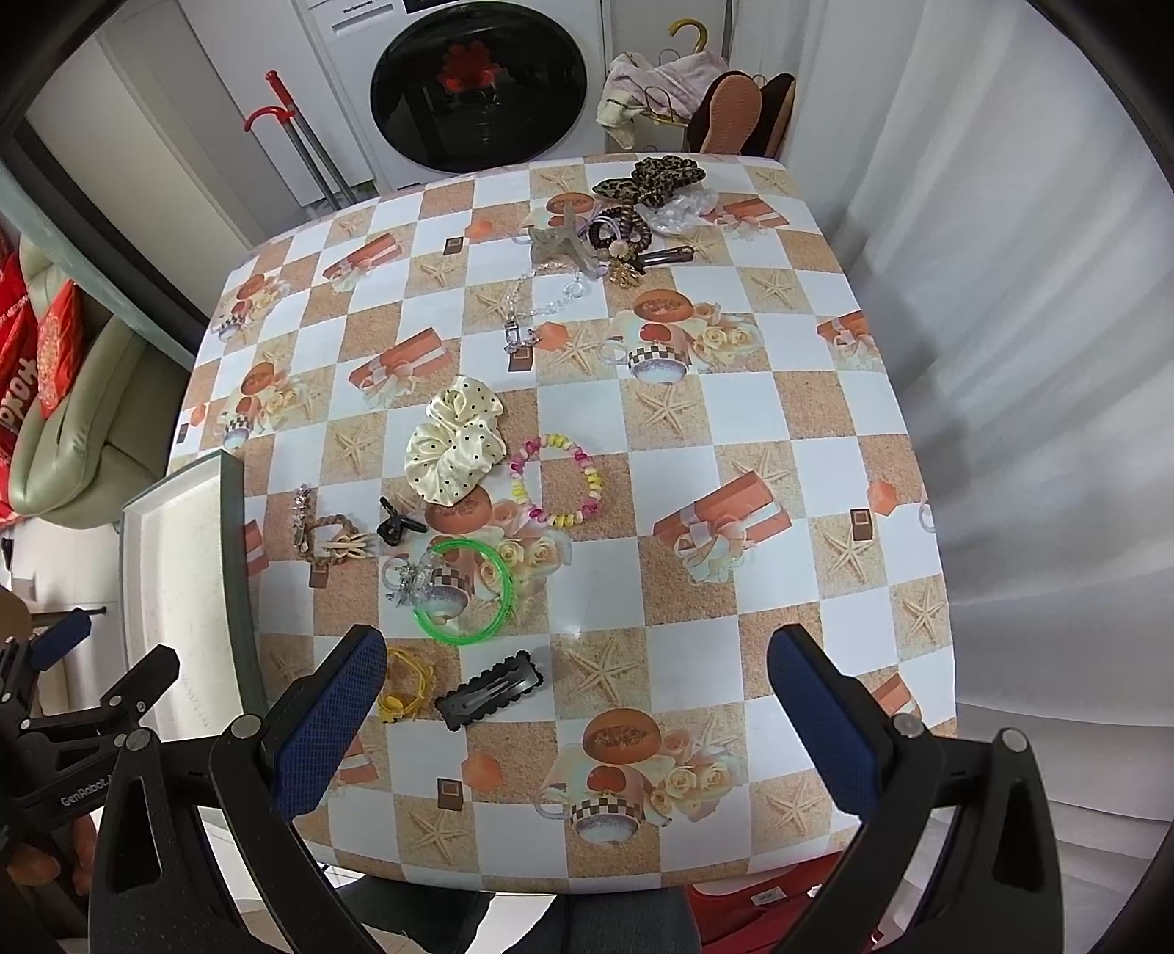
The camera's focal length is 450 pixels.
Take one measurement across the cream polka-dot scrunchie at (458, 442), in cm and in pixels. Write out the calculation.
Physical size: about 9.5 cm
Edges: (411, 485), (497, 397)
Size in pixels = sqrt((497 - 411)^2 + (485 - 397)^2) = 123 px
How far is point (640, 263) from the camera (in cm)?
38.1
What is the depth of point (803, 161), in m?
0.547
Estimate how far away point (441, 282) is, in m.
0.402
